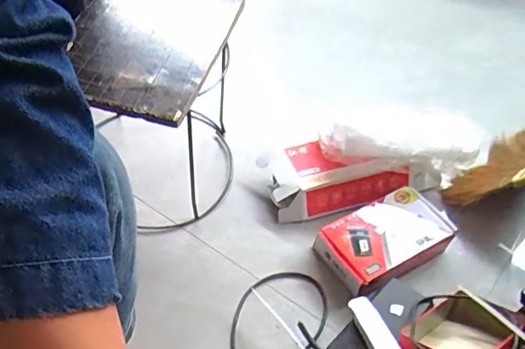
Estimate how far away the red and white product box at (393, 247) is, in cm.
83.0
